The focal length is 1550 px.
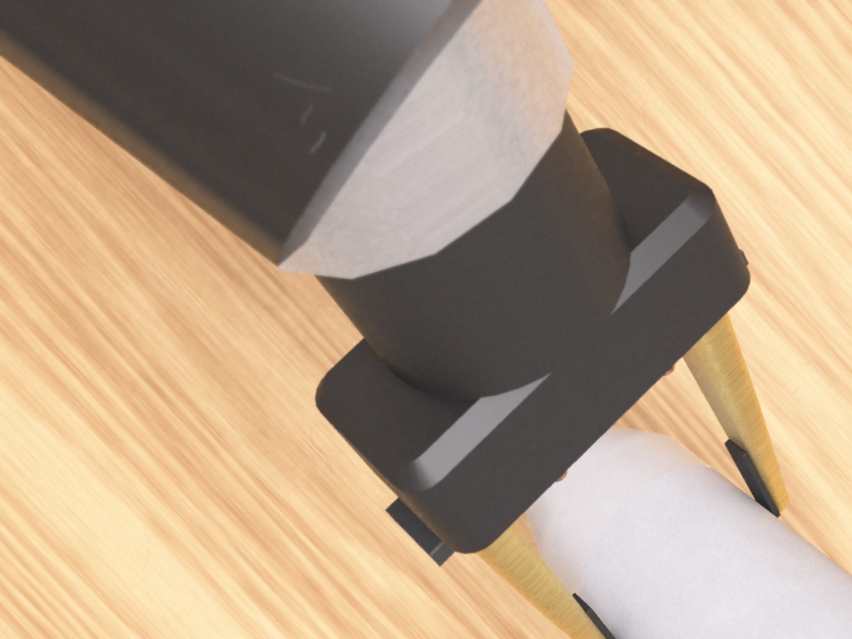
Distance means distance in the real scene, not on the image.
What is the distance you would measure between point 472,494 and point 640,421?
11.29 inches

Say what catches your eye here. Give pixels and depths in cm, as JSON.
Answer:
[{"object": "bottle", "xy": [682, 549], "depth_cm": 40.9}]

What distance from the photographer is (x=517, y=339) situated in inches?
11.74

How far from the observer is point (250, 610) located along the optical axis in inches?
23.78

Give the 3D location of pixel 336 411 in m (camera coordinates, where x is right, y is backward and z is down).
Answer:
(-0.019, -0.333, 0.020)

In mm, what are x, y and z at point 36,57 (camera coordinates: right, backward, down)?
(-57, -225, -38)

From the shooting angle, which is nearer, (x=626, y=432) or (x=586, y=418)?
(x=586, y=418)

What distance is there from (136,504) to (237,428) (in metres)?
0.05

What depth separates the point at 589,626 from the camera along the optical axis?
40.2 cm

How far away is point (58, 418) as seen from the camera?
60.0 centimetres

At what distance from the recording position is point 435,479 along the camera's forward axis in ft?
1.03

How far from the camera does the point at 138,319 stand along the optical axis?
597 mm

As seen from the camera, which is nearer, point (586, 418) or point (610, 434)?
point (586, 418)

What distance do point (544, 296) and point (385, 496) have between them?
31.8cm

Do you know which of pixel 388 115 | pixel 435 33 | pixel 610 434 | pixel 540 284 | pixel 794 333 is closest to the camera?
pixel 435 33

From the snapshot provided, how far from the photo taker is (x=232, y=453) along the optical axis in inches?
23.63

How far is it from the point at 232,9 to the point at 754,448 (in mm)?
243

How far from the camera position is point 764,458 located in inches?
16.21
